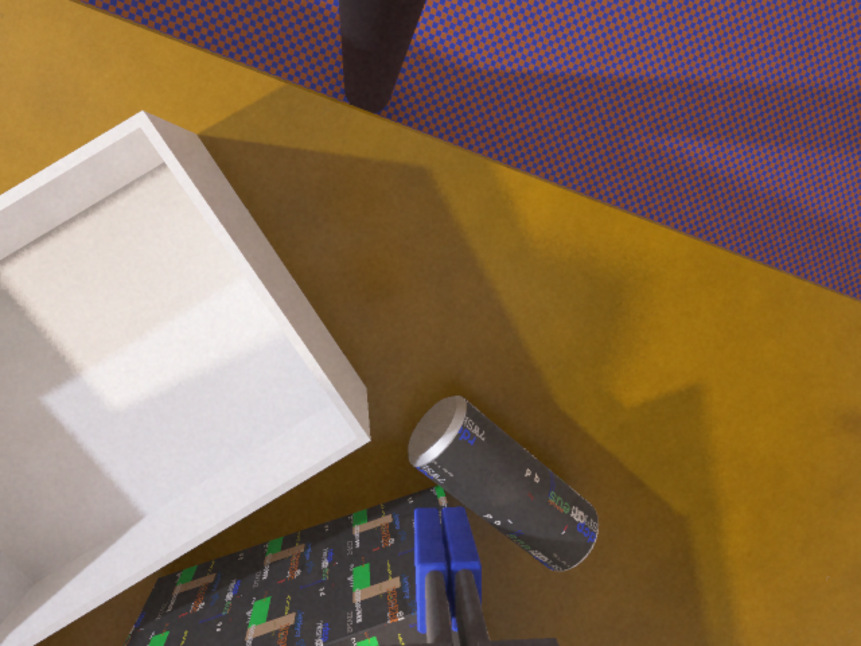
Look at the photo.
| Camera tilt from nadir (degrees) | 16 |
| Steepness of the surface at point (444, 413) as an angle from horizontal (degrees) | 90 |
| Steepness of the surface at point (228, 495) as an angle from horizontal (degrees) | 90 |
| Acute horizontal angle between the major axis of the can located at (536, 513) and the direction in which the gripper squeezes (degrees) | 43 |
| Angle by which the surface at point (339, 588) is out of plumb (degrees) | 0 |
